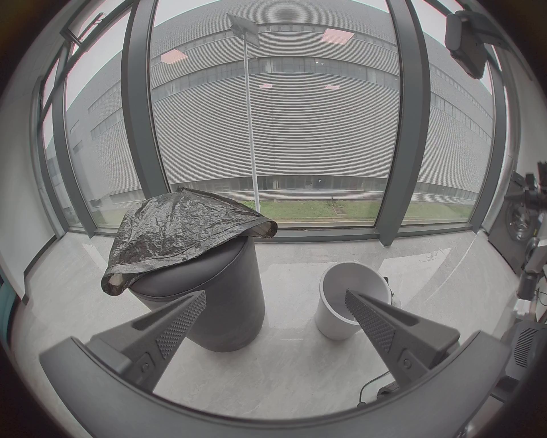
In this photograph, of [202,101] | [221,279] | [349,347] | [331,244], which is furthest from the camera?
[331,244]

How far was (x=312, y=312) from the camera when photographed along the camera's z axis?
0.549m

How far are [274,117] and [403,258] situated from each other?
1.114 m

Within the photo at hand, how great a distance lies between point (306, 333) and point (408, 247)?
2.983 ft

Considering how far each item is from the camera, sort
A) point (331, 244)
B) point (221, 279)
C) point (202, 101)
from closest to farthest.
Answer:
1. point (221, 279)
2. point (202, 101)
3. point (331, 244)

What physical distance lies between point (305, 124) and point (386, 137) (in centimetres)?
46.9

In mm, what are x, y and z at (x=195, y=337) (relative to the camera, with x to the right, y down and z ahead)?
(-185, 276, 266)

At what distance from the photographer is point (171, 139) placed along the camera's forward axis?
2.227 ft

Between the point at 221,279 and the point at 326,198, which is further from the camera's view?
the point at 326,198

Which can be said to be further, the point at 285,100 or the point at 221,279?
the point at 285,100

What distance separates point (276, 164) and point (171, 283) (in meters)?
0.719

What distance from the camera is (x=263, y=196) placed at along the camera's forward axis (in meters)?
0.860

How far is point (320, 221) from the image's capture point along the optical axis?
94.2cm

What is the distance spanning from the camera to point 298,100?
0.584 m

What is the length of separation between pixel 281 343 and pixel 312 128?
3.132ft

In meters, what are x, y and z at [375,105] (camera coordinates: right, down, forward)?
(0.544, -0.613, 0.558)

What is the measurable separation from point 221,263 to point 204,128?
0.762 m

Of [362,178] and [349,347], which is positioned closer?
[349,347]

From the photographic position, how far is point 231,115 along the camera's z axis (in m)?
0.632

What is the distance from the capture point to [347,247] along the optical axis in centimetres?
86.8

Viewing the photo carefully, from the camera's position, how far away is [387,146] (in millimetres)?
654

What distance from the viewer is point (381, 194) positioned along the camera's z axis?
31.95 inches

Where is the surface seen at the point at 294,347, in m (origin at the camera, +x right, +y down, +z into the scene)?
(0.076, 0.464, 0.434)
